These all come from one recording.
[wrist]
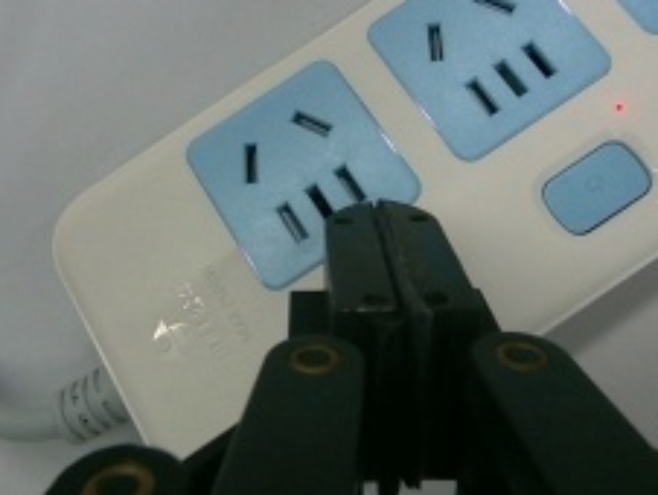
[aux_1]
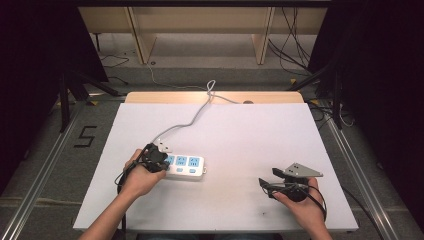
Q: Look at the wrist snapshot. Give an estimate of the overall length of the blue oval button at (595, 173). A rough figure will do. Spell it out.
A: two centimetres
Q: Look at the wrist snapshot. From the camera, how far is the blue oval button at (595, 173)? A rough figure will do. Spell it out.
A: eleven centimetres
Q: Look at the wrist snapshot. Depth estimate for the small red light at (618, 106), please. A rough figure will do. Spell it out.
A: eleven centimetres
